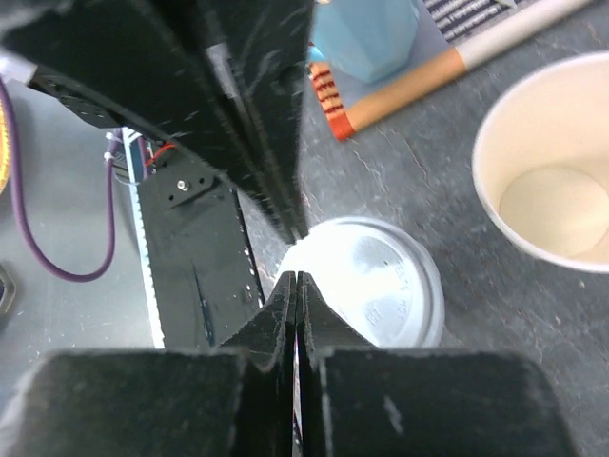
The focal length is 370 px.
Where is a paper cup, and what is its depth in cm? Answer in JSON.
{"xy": [540, 167], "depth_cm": 24.1}
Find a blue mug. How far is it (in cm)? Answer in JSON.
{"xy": [364, 37], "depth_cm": 24.3}
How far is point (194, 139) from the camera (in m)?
0.093
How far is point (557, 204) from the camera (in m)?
0.234
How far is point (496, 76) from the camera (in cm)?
27.0
